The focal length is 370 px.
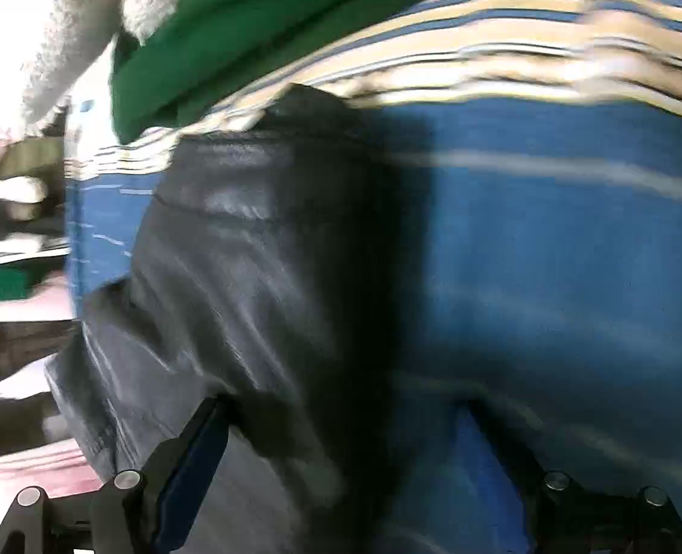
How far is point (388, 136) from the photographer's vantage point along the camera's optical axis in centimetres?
11.1

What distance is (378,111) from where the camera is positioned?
4.45 inches

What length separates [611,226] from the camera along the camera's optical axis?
71 millimetres

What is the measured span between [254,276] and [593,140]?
0.318 feet

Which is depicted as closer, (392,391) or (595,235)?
(595,235)

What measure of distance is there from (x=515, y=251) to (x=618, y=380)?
0.042 metres

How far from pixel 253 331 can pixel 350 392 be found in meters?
0.033

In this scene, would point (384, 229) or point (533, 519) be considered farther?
point (384, 229)

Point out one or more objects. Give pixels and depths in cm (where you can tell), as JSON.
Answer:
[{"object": "bedspread", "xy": [615, 289], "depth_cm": 7.2}, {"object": "green garment", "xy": [283, 0]}, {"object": "jacket", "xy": [235, 283], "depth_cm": 11.1}]

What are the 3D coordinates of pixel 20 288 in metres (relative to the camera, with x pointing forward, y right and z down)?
(1.084, -1.240, 0.013)

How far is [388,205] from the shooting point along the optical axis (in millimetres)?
115

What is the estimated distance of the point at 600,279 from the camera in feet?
0.245

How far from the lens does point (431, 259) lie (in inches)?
4.20

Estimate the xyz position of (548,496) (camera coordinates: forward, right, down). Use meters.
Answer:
(0.062, 0.045, 0.045)

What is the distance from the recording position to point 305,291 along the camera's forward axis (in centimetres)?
10.2

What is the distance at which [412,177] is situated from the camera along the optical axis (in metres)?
0.108

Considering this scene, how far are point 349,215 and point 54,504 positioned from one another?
0.110 metres
